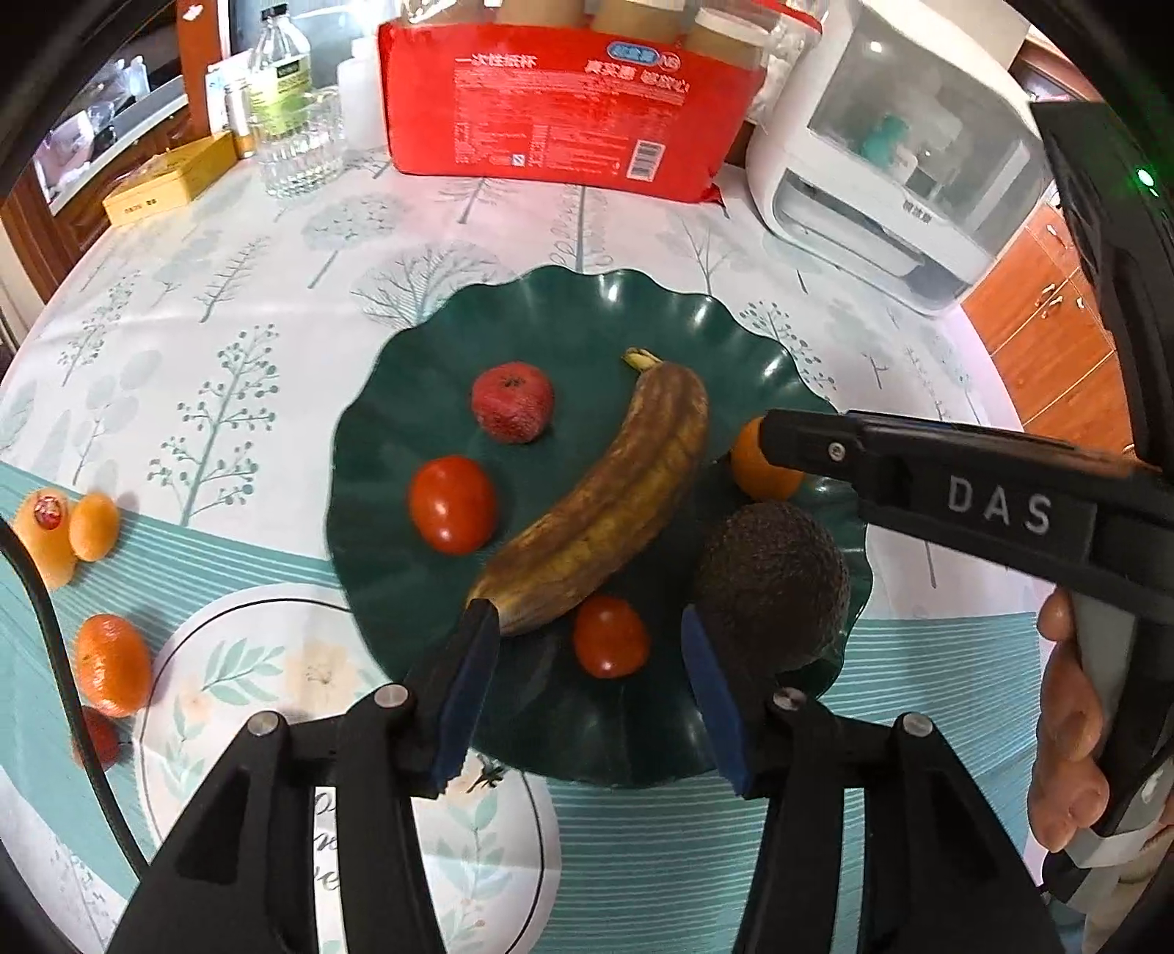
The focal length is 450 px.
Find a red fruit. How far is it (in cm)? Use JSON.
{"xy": [511, 395], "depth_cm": 17.5}
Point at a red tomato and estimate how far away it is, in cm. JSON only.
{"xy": [450, 492], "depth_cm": 15.4}
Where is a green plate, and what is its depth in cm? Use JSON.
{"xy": [552, 720], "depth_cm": 14.3}
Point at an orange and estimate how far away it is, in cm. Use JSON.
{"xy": [764, 481], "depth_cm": 18.4}
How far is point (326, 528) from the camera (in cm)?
14.4
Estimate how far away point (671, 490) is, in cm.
15.9
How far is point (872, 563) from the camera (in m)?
0.212
